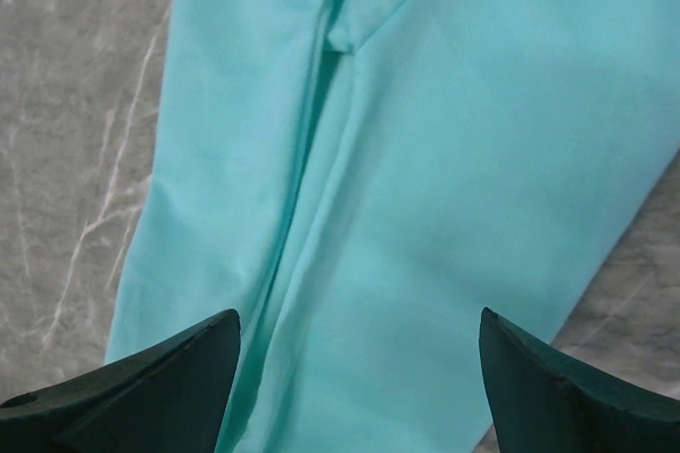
Give me the depth of the cloth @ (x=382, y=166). In mm, please. Just the number.
200

lateral offset of the cloth from the gripper fingers in mm? Just the number. Count right as positive.
9

